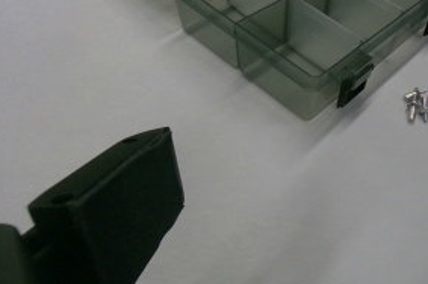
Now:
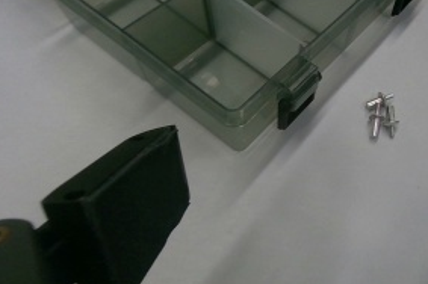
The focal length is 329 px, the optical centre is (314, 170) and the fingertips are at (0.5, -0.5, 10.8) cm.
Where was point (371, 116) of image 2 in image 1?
[409, 104]
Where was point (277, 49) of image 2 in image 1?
[338, 47]
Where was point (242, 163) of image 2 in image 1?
[307, 131]
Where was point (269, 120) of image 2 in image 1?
[330, 101]
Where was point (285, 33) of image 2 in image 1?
[349, 33]
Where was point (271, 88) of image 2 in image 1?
[337, 70]
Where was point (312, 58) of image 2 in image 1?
[368, 51]
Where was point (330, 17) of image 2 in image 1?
[379, 26]
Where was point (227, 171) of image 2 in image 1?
[296, 135]
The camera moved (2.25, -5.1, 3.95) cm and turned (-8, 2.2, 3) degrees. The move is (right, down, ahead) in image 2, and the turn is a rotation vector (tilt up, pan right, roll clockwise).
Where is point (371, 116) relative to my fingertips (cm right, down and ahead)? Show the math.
Same point in image 1: (409, 104)
Lens distortion: small
With the camera's turn undone = (409, 104) rotated by (8, -2.2, -3) degrees = (394, 51)
Disparity in y = 51 - 116 = -65 px
Pixels from centre = 51 - 170 = -119 px
Depth = (focal length * move down - pixels from centre * move ahead) / disparity = (329 * (-5.1) - (-119) * 3.95) / (-65) = (-1677.9 - (-470.05)) / (-65) = -1207.85 / (-65) = 18.6 cm
Right of the camera = (x - centre x) * depth / focal length = (371 - 314) * 18.6 / 329 = 3.2 cm
Down from the camera = (y - centre y) * depth / focal length = (116 - 170) * 18.6 / 329 = -3.1 cm
Offset = (right, down, depth) - fingertips = (3.2, -3.1, 18.6) - (0.5, -0.5, 10.8) = (2.7, -2.6, 7.8) cm
Between the fingers? no
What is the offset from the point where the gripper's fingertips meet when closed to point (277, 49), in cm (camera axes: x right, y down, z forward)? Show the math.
Same point in image 1: (338, 47)
Lens distortion: small
With the camera's turn undone = (338, 47) rotated by (8, -2.2, -3) degrees = (318, -9)
Disparity in y = -9 - 49 = -58 px
Pixels from centre = -9 - 170 = -179 px
Depth = (focal length * move down - pixels from centre * move ahead) / disparity = (329 * (-5.1) - (-179) * 3.95) / (-58) = (-1677.9 - (-707.05)) / (-58) = -970.85 / (-58) = 16.7 cm
Right of the camera = (x - centre x) * depth / focal length = (277 - 314) * 16.7 / 329 = -1.9 cm
Down from the camera = (y - centre y) * depth / focal length = (49 - 170) * 16.7 / 329 = -6.1 cm
Offset = (right, down, depth) - fingertips = (-1.9, -6.1, 16.7) - (0.5, -0.5, 10.8) = (-2.4, -5.6, 5.9) cm
Between the fingers? no
